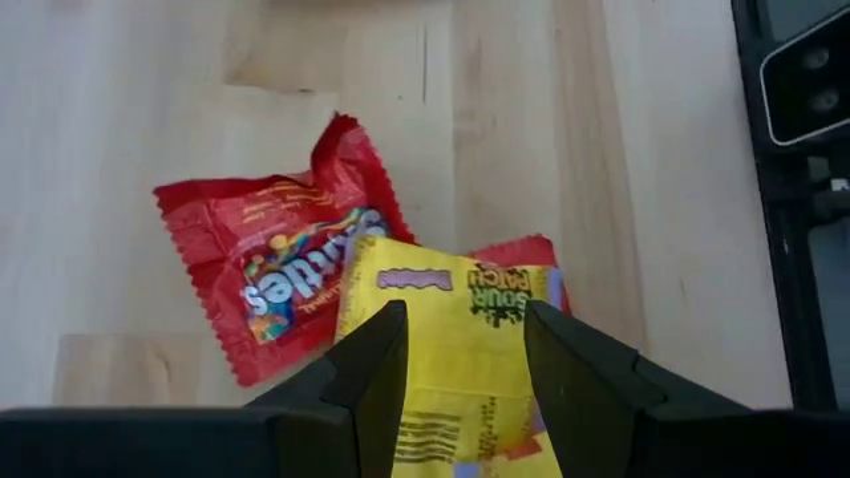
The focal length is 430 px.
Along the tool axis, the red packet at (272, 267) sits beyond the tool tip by 32mm.
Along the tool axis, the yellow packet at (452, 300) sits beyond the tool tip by 24mm.
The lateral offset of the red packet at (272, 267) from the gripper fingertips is 61mm left.
